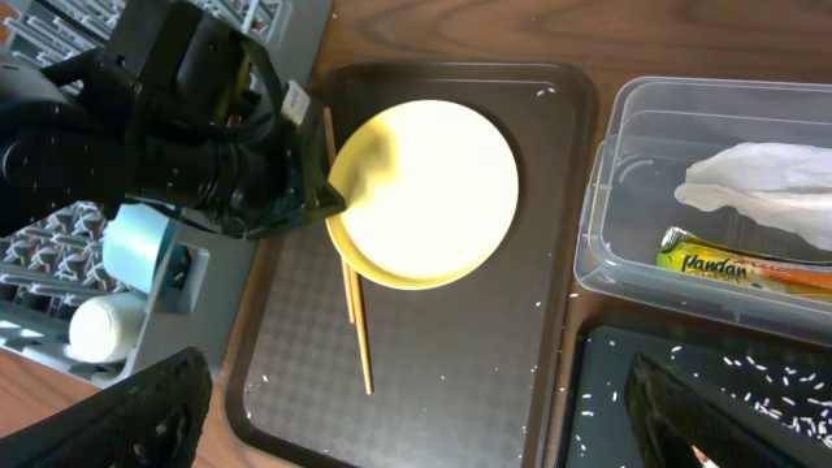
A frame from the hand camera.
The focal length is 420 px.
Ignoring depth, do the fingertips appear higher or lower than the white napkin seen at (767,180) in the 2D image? The fingertips are lower in the 2D image.
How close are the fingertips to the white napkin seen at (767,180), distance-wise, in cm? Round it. The gap is 33 cm.
